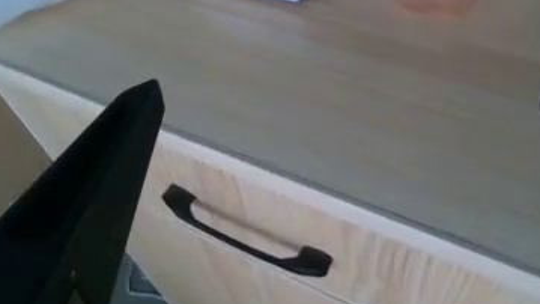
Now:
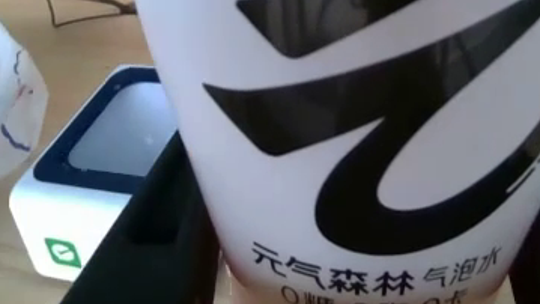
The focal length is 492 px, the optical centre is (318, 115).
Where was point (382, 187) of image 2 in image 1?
out of view
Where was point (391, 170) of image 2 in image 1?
out of view
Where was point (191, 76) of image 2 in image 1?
out of view
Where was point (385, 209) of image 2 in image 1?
out of view
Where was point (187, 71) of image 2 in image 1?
out of view
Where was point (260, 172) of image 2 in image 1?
out of view
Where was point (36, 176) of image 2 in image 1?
out of view
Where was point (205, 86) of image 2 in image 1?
out of view
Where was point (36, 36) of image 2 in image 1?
out of view
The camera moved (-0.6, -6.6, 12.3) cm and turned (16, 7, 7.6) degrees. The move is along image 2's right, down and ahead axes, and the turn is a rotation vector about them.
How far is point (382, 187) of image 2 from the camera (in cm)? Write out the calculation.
In image 1: out of view, so can't triangulate
Depth ≈ 6.6 cm
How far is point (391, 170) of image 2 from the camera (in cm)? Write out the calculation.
In image 1: out of view, so can't triangulate
Depth ≈ 6.5 cm
